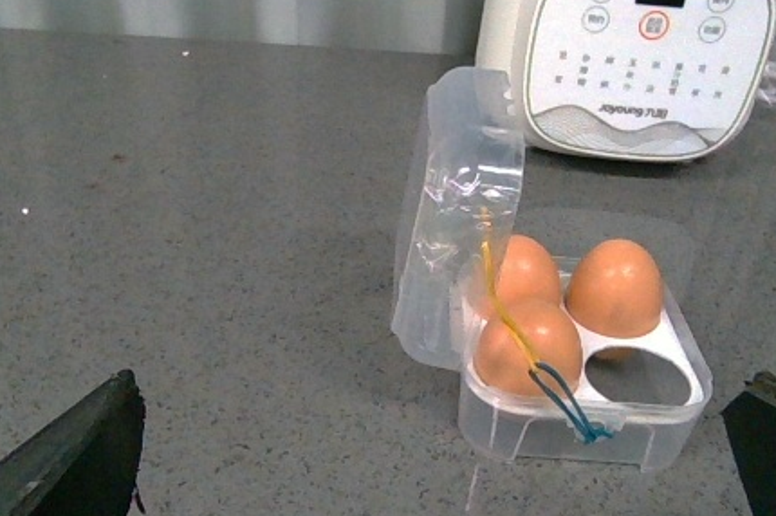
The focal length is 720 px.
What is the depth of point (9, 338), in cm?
34.6
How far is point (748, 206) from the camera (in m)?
0.502
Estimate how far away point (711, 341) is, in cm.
37.3
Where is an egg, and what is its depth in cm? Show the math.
Position in the image: (614, 298)
Edges: (570, 276), (663, 299)
Span in the image = √((663 - 570)² + (299 - 276)²) = 96 px
True span ≈ 4.1 cm
Distance = focal length × true span / span in the image = 720 × 4.1 / 96 = 30.7 cm
